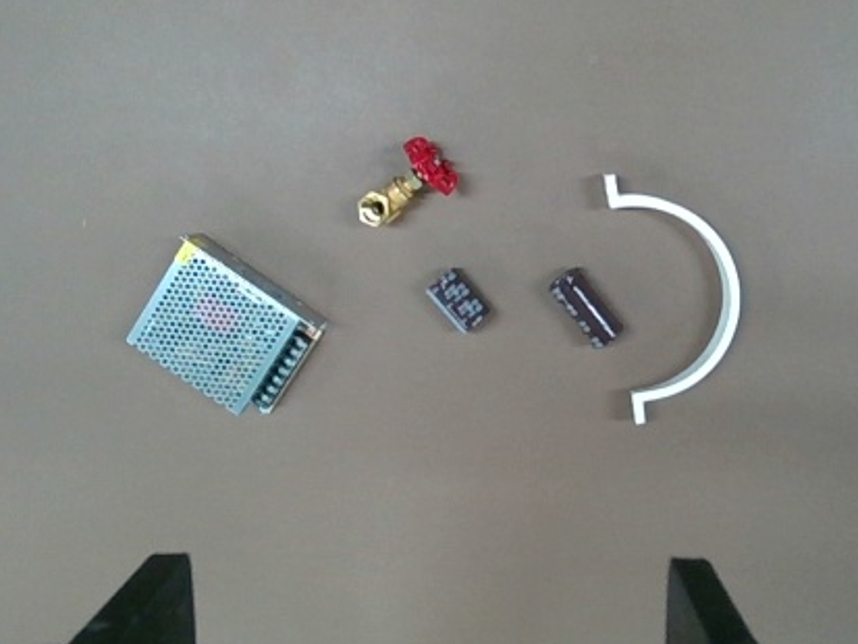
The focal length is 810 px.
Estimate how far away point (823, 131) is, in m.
0.618
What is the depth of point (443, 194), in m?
0.644
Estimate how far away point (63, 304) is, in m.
0.680
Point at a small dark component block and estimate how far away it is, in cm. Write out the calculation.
Pixel: (572, 289)
Opposite edges: (560, 274), (612, 339)
Apparent size = sqrt((612 - 560)^2 + (339 - 274)^2) = 83 px
Physical size: about 6.5 cm
Distance = focal length * physical size / apparent size = 810 * 6.5 / 83 = 63.4 cm
